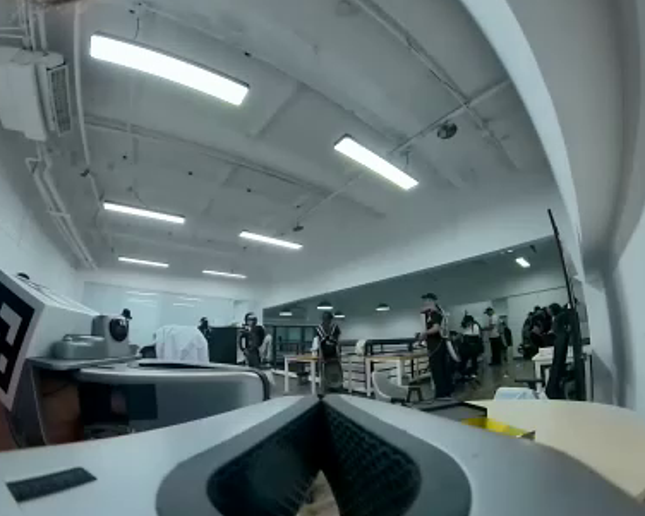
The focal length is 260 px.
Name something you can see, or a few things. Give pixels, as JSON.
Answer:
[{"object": "yellow box", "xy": [513, 426]}]

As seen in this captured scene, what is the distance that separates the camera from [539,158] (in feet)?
8.454

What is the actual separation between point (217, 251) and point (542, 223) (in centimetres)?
604.1

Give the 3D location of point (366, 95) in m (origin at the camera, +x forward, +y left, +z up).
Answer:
(2.178, -0.401, 1.528)

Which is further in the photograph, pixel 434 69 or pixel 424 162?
pixel 424 162

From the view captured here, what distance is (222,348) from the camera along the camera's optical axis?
111.59 inches

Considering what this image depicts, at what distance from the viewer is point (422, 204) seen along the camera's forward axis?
403.6 centimetres

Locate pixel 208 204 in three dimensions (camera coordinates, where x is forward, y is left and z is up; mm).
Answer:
(4446, 2066, 966)

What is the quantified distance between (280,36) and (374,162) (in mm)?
1410

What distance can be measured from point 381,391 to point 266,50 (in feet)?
9.598

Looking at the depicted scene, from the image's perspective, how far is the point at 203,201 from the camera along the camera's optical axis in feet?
14.161

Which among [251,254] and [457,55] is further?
[251,254]

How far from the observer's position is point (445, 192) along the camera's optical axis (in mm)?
3758

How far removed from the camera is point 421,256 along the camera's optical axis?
3.960 metres

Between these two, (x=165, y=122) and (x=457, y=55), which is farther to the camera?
(x=165, y=122)

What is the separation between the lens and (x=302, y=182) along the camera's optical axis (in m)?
3.731

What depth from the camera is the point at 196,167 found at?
11.190ft

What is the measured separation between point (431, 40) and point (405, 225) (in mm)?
3011
